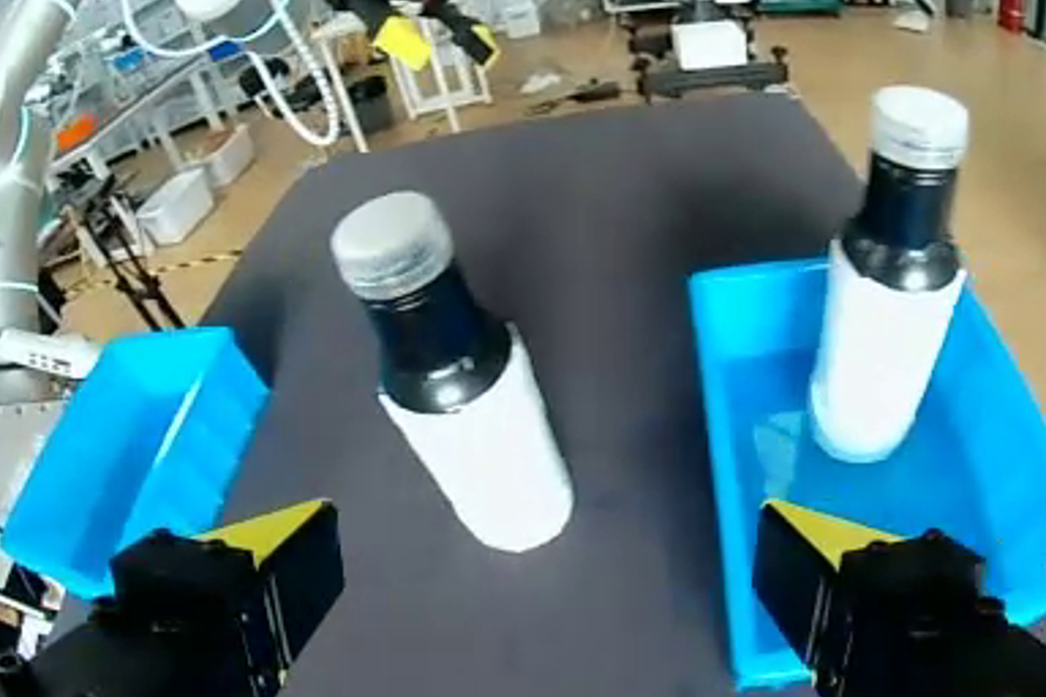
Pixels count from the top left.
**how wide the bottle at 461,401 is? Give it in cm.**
Roughly 6 cm

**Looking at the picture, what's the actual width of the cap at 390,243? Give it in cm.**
Roughly 4 cm

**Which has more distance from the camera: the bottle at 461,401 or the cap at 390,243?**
The bottle

